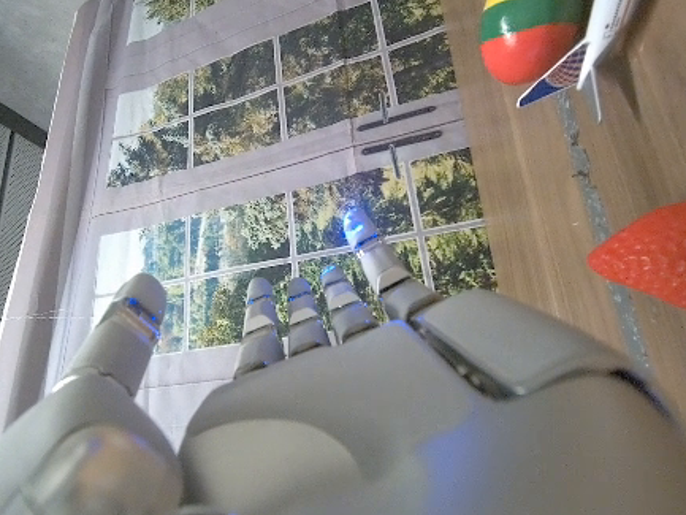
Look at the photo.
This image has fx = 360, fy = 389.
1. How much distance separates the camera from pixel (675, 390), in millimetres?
209 mm
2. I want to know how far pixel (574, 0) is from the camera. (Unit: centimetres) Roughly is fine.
23 cm
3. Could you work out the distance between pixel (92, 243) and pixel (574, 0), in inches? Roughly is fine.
29 in
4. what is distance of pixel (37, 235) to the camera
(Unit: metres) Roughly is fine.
0.64 m
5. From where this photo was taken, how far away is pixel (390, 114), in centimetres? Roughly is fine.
61 cm
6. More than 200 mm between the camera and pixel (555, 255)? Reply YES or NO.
YES
